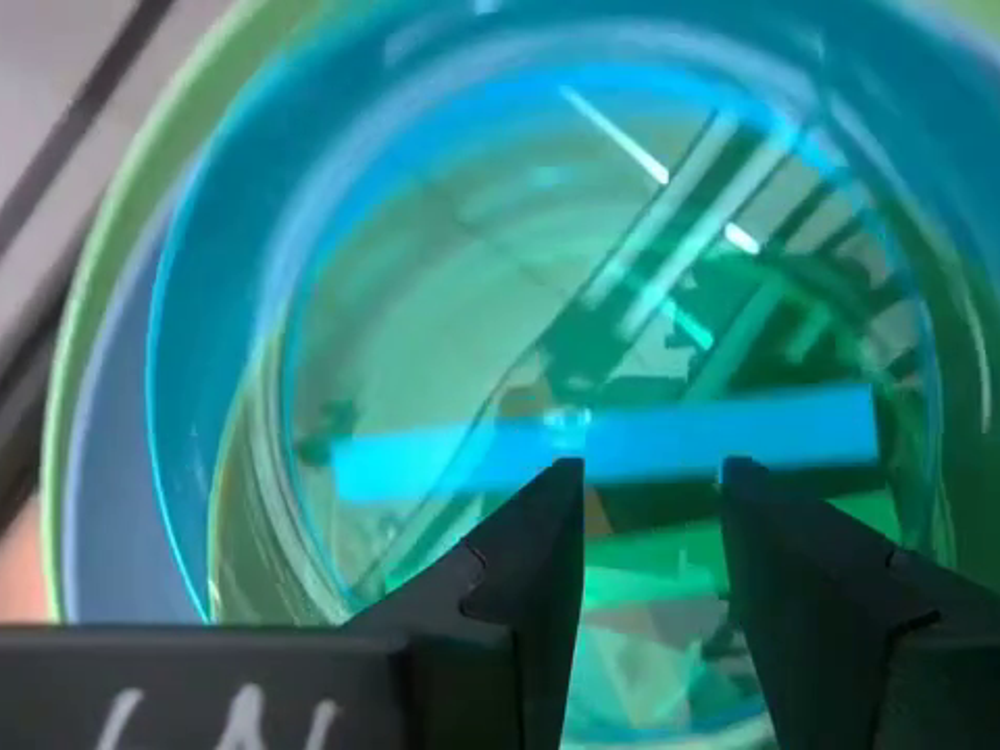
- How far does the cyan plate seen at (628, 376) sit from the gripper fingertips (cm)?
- 2.5 cm.
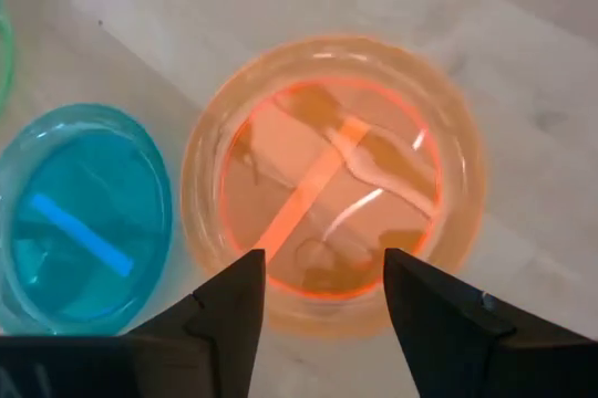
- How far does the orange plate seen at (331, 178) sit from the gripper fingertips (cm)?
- 9.1 cm.
